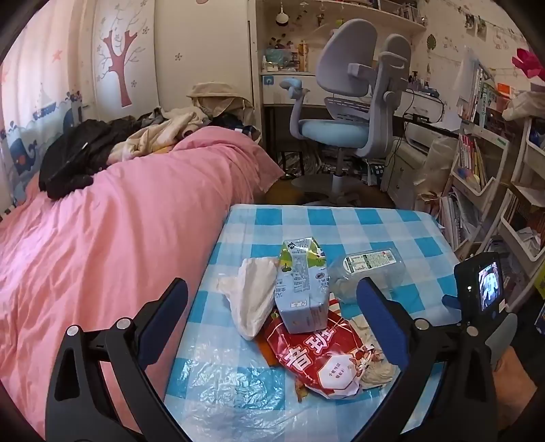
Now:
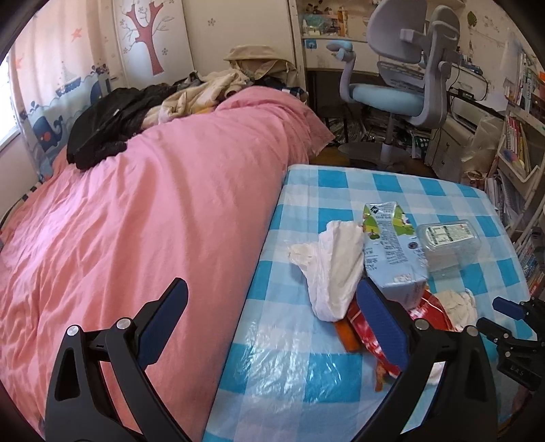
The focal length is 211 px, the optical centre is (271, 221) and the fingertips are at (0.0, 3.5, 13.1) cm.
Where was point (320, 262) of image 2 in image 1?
[237, 292]
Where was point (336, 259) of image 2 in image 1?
[251, 289]
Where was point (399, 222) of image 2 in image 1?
[313, 255]
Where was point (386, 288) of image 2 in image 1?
[284, 312]
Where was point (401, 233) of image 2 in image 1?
[313, 265]
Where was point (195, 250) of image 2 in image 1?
[144, 282]
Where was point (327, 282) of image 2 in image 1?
[239, 307]
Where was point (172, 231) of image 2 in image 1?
[127, 265]
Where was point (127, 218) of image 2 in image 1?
[91, 252]
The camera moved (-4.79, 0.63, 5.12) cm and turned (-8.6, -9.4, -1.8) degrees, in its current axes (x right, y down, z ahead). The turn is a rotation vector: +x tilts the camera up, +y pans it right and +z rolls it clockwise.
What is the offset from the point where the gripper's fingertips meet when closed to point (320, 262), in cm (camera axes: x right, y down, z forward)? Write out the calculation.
In image 1: (237, 292)
Lens distortion: too large to triangulate
Estimated depth ~ 18.4 cm
Right of the camera ~ 4.5 cm
Down from the camera ~ 3.8 cm
Offset = (right, down, depth) - fingertips = (4.5, 3.8, 18.4) - (0.0, 3.5, 13.1) = (4.5, 0.3, 5.3) cm
Between the fingers? no
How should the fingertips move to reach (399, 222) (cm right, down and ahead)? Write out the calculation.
In image 1: (313, 255)
Lens distortion: too large to triangulate
Estimated depth ~ 20.5 cm
Right of the camera ~ 14.4 cm
Down from the camera ~ 0.1 cm
Offset = (right, down, depth) - fingertips = (14.4, 0.1, 20.5) - (0.0, 3.5, 13.1) = (14.4, -3.4, 7.4) cm
Between the fingers? no
